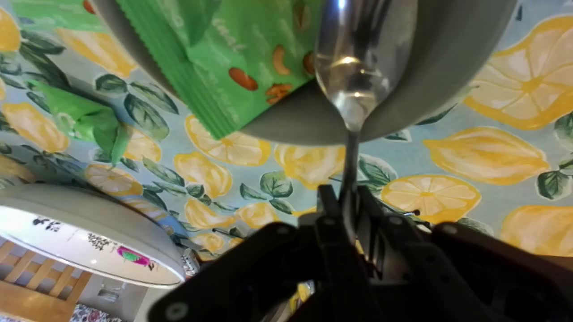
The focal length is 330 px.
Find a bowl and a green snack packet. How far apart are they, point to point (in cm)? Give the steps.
Bowl: pixel (462, 25), depth ≈ 11.4 cm
Green snack packet: pixel (84, 119), depth ≈ 27.2 cm
Gap across the image ≈ 23.0 cm
Depth gap = 27.2 - 11.4 = 15.8 cm
Distance = √(gap across the image² + depth gap²) = √(23.0² + 15.8²) = 27.9 cm
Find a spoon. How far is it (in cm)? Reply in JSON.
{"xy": [363, 48], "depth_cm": 13.0}
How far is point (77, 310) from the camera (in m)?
1.462
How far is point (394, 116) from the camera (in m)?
0.142
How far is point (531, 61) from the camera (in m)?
0.172
